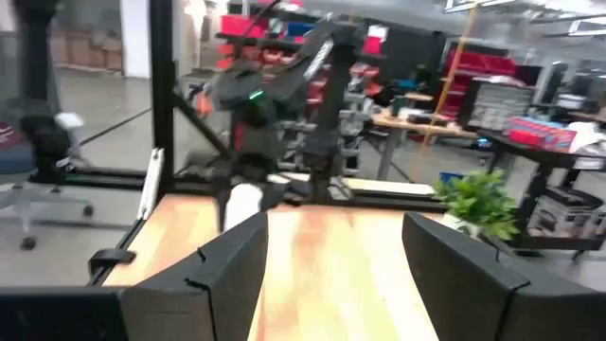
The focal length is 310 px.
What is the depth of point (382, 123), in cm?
231.6
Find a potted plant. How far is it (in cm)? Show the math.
Location: (478, 202)
Endpoints: (446, 218), (513, 200)
Size in pixels = √((513 - 446)² + (218 - 200)²) = 69 px
Actual size ≈ 13.0 cm
Distance = focal length × actual size / size in pixels = 310 × 13.0 / 69 = 58.4 cm
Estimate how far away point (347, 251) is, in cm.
58.5
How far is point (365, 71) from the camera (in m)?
2.199
